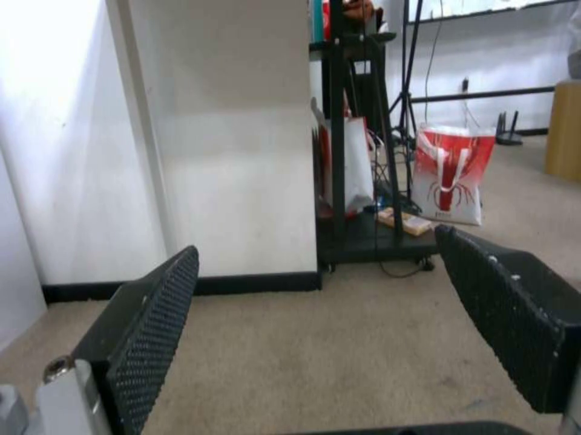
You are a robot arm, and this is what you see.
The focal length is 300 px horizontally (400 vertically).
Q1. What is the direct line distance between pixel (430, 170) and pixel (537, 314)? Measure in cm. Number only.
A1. 130.7

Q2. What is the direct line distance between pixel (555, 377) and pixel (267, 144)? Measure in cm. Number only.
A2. 78.8

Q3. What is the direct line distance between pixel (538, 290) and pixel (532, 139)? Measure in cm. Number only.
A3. 336.6

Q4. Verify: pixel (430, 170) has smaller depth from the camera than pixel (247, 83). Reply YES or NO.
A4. NO.

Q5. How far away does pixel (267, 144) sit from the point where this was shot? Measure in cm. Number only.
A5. 82.4

